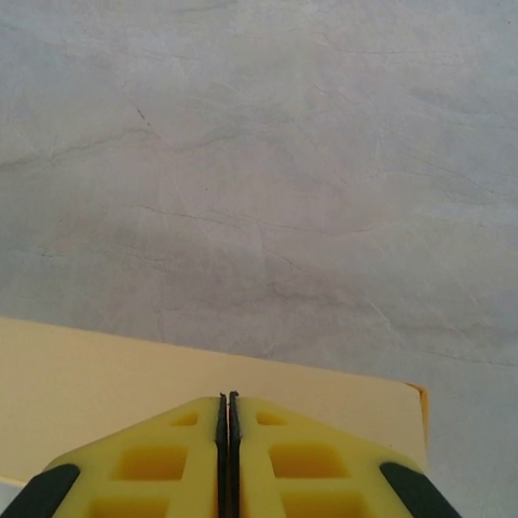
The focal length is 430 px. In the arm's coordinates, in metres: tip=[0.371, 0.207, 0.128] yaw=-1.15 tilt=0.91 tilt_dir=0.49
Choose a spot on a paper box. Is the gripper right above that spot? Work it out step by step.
Paper box: pixel (44, 393)
Going straight down, the gripper lands at: (251, 444)
Gap right in the image ≈ -0.054 m
Gap up in the image ≈ 0.010 m
Image right, in the arm's axes = (cos(yaw), sin(yaw)) = (cos(-1.15), sin(-1.15)) = (0.408, -0.913)
Image up, in the arm's axes = (-sin(yaw), cos(yaw)) = (0.913, 0.408)
Move = gap right × image right + gap up × image up = -0.054 × (0.408, -0.913) + 0.010 × (0.913, 0.408) = (-0.013, 0.053) m
New position = tip + move = (0.371, 0.207) + (-0.013, 0.053) = (0.358, 0.260) m
Distance to move = √((-0.013)² + 0.053²) = 0.055 m
Lined up (within 0.02 m)? 0.055 ≥ 0.02, so no
